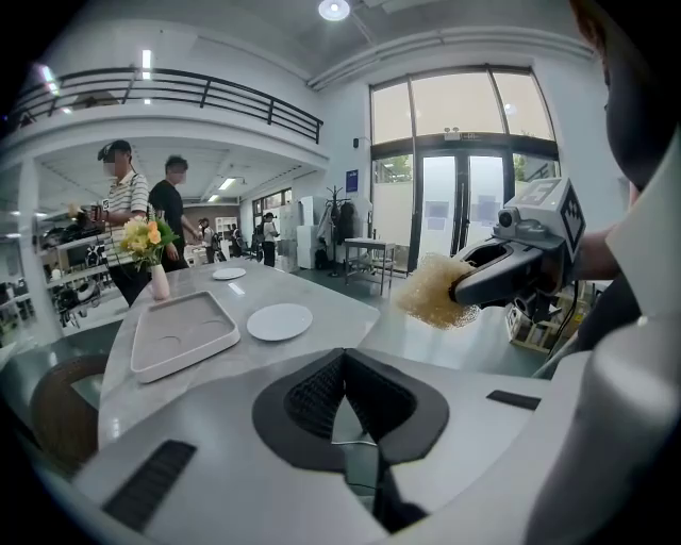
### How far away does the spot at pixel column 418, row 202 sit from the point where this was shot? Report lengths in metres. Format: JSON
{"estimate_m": 2.58}

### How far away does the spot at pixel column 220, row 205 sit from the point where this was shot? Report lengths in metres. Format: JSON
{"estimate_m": 4.64}

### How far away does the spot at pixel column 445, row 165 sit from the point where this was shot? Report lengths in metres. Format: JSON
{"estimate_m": 2.19}

